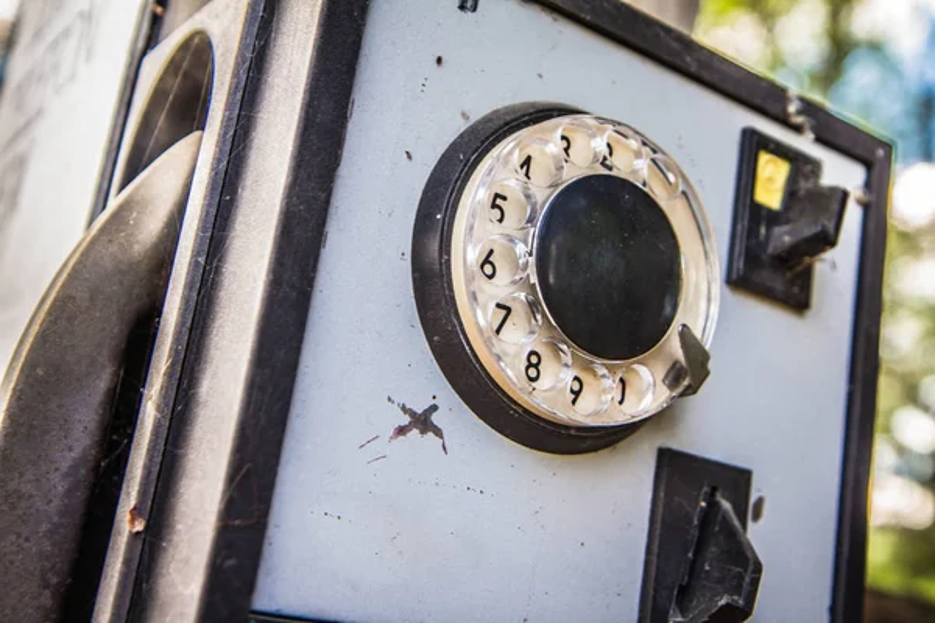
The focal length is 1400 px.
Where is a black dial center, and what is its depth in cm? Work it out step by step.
Position in the image: (608, 267)
Edges: (588, 176), (628, 359)
Size in pixels = sqrt((628 - 588)**2 + (359 - 176)**2) = 187 px
True size ~ 4.5 cm
Depth = focal length * true size / size in pixels = 1400 * 4.5 / 187 = 33.7 cm
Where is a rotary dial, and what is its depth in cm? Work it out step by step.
Position in the image: (583, 273)
Edges: (549, 120), (624, 422)
Size in pixels = sqrt((624 - 549)**2 + (422 - 120)**2) = 311 px
True size ~ 7.5 cm
Depth = focal length * true size / size in pixels = 1400 * 7.5 / 311 = 33.8 cm
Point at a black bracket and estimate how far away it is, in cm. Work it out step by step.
Position in the image: (781, 220)
Edges: (779, 142), (781, 302)
Size in pixels = sqrt((781 - 779)**2 + (302 - 142)**2) = 160 px
True size ~ 4.5 cm
Depth = focal length * true size / size in pixels = 1400 * 4.5 / 160 = 39.4 cm
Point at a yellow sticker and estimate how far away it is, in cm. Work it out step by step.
Position in the image: (770, 179)
Edges: (770, 153), (770, 209)
Size in pixels = 209 - 153 = 56 px
True size ~ 1.6 cm
Depth = focal length * true size / size in pixels = 1400 * 1.6 / 56 = 40.0 cm
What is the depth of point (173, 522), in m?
0.30
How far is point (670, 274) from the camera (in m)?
0.35
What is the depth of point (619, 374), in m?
0.35
